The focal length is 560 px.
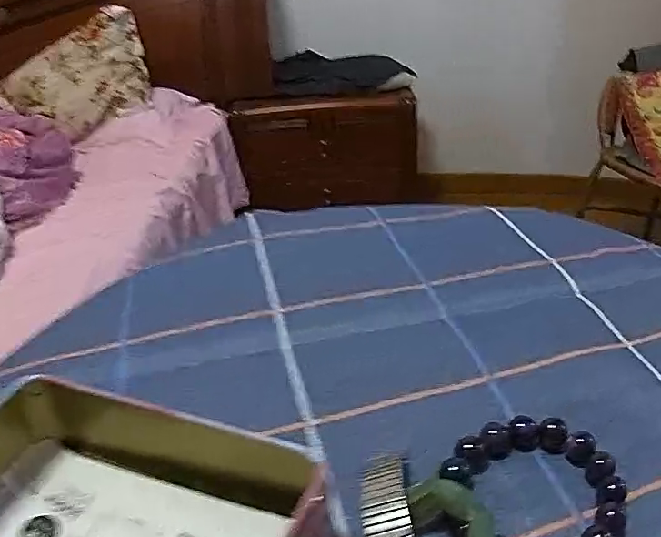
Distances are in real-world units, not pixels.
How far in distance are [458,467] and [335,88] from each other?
158.0 cm

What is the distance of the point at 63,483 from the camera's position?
0.219 meters

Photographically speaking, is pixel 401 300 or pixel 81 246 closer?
pixel 401 300

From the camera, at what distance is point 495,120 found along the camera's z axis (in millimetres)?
1991

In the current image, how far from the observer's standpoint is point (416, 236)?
1.306 ft

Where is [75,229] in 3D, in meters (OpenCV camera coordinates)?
(-0.447, -0.088, 0.923)

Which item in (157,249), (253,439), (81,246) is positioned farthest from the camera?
(157,249)

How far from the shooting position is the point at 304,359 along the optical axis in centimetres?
28.8

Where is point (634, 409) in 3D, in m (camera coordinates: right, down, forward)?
(0.150, 0.062, 0.241)

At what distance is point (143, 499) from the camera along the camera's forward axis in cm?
21.0

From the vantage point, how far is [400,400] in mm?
259

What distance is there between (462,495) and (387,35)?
75.06 inches

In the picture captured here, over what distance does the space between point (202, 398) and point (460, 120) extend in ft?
6.258

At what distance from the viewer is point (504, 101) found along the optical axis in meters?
1.955

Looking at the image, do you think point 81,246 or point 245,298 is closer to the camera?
point 245,298

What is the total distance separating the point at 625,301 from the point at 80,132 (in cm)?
146.2

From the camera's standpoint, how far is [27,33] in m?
1.558
